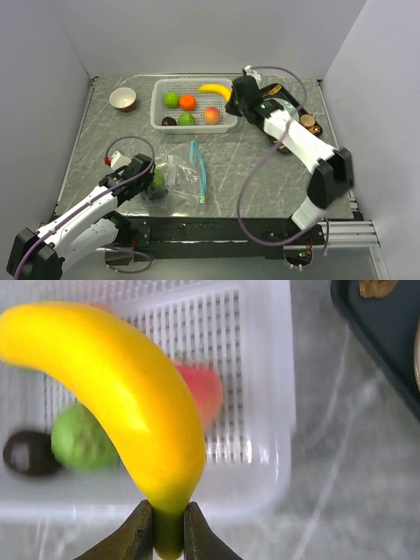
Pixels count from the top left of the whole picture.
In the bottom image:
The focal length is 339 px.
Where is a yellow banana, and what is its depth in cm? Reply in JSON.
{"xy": [106, 375], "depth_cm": 11.7}
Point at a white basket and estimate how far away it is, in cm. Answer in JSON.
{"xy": [278, 366], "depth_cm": 23.2}
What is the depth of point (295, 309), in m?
0.324
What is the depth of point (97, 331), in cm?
12.2
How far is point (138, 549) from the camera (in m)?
0.092
